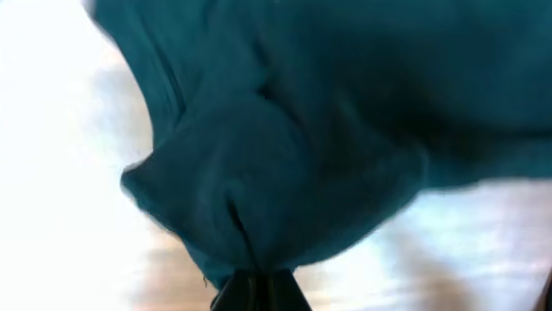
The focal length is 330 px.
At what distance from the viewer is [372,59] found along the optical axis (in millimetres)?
290

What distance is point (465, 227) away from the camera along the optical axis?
38.7 centimetres

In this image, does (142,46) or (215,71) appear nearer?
(142,46)

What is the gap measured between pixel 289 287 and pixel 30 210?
0.256m

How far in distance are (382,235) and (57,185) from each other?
0.996 ft

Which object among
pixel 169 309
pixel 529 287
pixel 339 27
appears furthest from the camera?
pixel 529 287

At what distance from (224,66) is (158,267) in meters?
0.183

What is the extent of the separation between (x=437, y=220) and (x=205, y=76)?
29.0 centimetres

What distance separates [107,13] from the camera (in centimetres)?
21.8

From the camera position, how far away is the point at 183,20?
0.235 meters

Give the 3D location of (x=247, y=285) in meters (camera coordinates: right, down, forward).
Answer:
(-0.006, 0.029, 0.073)

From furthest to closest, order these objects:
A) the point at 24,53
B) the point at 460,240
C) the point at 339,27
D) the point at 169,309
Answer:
the point at 460,240
the point at 169,309
the point at 339,27
the point at 24,53

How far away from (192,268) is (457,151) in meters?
0.284

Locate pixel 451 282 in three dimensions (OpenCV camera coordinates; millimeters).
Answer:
(216, 156, 413)

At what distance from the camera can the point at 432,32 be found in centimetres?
29.3

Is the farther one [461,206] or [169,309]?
[461,206]

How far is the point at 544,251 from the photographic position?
44.5cm

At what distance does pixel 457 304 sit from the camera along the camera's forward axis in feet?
1.414

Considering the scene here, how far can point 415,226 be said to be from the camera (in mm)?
363

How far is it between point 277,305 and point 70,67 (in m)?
0.230

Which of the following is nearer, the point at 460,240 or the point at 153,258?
the point at 153,258

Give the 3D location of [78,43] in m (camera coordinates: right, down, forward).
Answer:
(-0.134, -0.076, 0.219)

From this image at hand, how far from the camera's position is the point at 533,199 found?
40.3 cm
